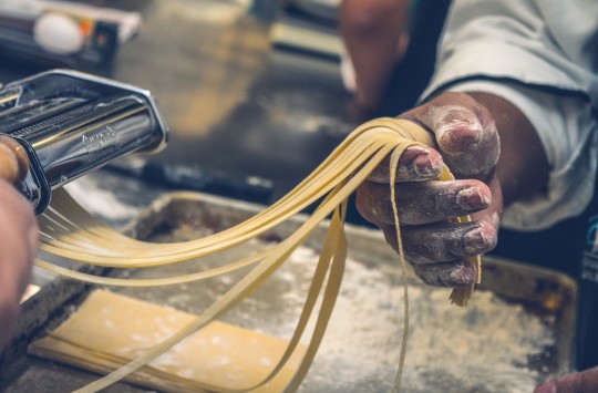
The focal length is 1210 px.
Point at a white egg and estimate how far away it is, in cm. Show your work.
Location: (58, 33)
Edges: (34, 24), (83, 43)
Size in pixels = sqrt((83 - 34)^2 + (43 - 24)^2) = 53 px
Actual size ≈ 5.3 cm
Distance from the camera = focal length * actual size / size in pixels = 1210 * 5.3 / 53 = 121.0 cm
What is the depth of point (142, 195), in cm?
93.7
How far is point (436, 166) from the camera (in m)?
0.615
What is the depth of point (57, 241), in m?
0.662
